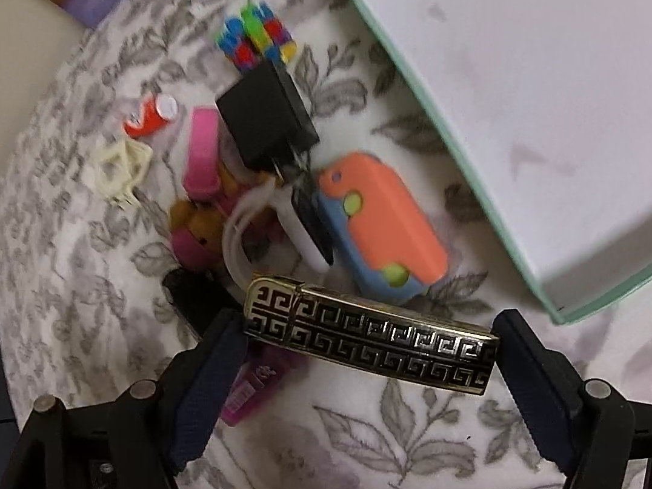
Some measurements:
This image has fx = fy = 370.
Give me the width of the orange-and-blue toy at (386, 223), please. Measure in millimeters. Just about 42 millimeters.
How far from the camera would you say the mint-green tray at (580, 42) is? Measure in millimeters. Roughly 150 millimeters.
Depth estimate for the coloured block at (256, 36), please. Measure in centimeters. It's roughly 18.3 centimeters from the lens.
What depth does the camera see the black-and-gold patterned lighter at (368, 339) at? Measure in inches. Looks like 4.3 inches.
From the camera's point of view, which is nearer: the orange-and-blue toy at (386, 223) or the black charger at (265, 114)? The orange-and-blue toy sits closer.
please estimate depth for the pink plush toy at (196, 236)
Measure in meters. It's roughly 0.181 meters from the lens.
